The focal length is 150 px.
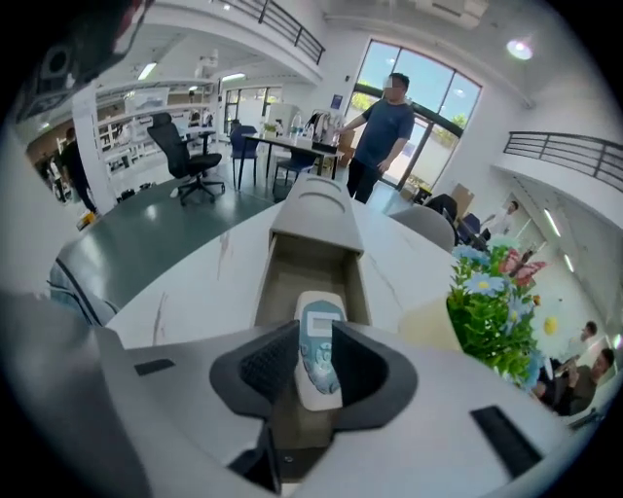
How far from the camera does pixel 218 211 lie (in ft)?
4.583

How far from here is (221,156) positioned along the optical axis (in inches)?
53.93

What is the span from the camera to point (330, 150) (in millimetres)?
1251

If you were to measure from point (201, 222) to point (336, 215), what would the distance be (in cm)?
155.8

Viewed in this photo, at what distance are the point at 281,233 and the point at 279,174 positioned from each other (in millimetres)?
2232

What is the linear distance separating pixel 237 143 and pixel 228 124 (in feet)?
14.175

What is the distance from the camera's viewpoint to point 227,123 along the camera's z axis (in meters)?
3.742

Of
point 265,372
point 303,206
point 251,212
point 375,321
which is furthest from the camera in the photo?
point 251,212

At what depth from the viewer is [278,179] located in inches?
79.48

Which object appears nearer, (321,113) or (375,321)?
(375,321)

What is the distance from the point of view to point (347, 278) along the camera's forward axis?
19.6 centimetres

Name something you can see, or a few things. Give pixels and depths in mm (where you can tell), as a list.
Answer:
- remote control (321,375)
- flower arrangement (487,302)
- container (303,258): 215 mm

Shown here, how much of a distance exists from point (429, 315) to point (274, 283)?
0.656ft

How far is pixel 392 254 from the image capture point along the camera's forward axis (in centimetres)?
30.6

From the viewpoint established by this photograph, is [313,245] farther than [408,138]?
No

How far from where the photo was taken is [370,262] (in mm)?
270

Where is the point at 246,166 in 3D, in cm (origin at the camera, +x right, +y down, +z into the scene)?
(-129.1, -153.9, 241.7)

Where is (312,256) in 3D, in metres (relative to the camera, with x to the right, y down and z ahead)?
(-0.003, 0.012, 0.214)
